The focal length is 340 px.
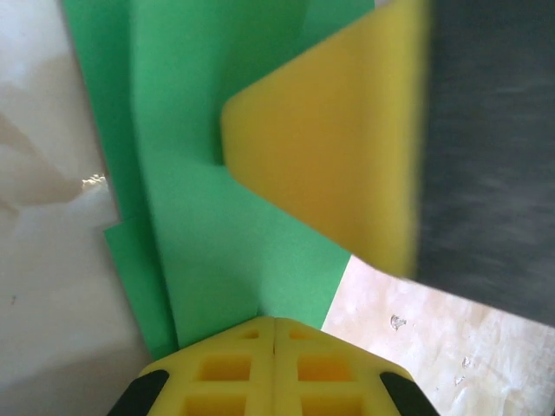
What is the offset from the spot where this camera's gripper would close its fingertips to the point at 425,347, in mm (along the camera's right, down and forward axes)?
(70, 29, 61)

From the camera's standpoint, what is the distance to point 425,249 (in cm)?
4.2

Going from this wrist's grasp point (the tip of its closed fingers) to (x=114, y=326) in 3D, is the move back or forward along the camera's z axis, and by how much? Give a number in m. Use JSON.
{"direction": "back", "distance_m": 0.023}

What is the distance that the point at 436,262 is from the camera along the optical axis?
4.2 cm

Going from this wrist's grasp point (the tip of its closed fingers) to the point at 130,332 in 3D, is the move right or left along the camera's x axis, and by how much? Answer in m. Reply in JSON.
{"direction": "left", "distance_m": 0.031}

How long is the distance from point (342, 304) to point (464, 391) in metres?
0.129

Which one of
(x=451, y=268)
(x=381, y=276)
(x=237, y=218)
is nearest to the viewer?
(x=451, y=268)

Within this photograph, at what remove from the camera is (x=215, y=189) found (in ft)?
0.262

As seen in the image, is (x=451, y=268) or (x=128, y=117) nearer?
(x=451, y=268)

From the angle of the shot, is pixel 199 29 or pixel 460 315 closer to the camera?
pixel 199 29

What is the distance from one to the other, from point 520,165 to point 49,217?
0.237ft

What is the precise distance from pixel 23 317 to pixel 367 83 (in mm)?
69

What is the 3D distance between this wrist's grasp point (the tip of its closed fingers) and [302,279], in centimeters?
1.8

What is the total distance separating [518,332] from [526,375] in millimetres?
53

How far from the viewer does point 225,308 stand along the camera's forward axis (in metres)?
0.085

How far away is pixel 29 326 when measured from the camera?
6.1cm

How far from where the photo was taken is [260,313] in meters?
0.093

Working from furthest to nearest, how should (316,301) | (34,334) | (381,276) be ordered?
1. (381,276)
2. (316,301)
3. (34,334)

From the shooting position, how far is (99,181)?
0.219 ft

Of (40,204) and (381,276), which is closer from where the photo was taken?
(40,204)

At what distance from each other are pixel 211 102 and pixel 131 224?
0.104 ft

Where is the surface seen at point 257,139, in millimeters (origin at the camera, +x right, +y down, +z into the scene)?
(-3, -13, 61)

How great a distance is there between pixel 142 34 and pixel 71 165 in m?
0.029

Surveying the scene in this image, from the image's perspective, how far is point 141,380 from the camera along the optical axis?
2.42 inches

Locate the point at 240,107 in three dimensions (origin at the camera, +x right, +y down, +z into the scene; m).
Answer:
(-0.006, -0.020, 0.064)

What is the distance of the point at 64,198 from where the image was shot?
0.063 metres

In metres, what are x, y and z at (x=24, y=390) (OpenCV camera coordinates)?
(-0.045, 0.033, 0.062)
